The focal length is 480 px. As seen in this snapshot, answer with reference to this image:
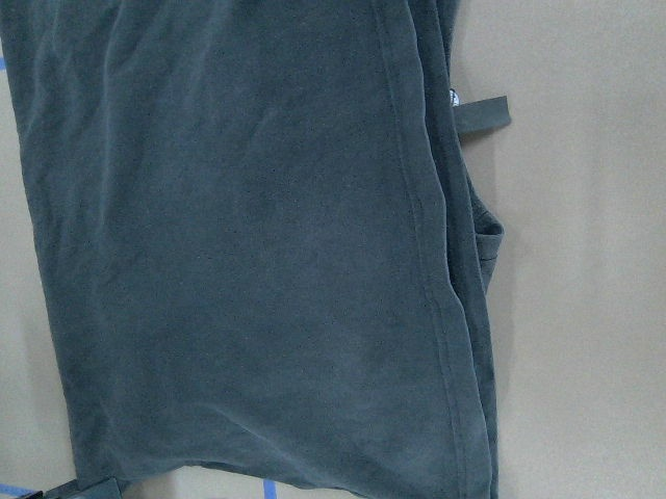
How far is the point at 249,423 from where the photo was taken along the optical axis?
1.110 ft

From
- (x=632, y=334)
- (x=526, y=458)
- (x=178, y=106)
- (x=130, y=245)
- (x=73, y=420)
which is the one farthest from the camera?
(x=73, y=420)

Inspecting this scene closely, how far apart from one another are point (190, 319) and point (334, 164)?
0.156 m

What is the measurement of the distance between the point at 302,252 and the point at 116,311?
16.3cm

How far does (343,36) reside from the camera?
0.301 m

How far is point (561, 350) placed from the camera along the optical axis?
289 millimetres

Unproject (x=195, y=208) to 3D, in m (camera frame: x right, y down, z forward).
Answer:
(-0.101, -0.029, 0.348)

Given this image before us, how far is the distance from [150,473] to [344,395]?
0.613ft

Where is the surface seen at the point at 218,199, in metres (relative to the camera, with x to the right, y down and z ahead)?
(-0.083, -0.035, 0.342)

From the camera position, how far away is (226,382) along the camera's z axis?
1.122ft

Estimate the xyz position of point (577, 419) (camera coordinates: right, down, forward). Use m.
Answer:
(0.147, 0.104, 0.290)

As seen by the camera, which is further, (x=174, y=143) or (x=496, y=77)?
(x=174, y=143)

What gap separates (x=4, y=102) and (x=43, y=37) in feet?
0.220

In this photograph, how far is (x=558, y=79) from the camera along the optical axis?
27.2 cm

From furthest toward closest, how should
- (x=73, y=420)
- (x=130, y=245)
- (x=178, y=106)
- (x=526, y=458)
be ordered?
1. (x=73, y=420)
2. (x=130, y=245)
3. (x=178, y=106)
4. (x=526, y=458)

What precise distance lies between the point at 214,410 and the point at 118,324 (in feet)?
0.345

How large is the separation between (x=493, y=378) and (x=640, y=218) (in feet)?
0.410

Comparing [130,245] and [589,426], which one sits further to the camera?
[130,245]

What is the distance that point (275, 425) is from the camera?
33.6 cm

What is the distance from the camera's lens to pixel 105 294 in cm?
37.8

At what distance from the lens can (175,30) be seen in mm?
335

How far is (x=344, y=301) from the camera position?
32.0 centimetres

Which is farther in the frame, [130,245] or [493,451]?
[130,245]
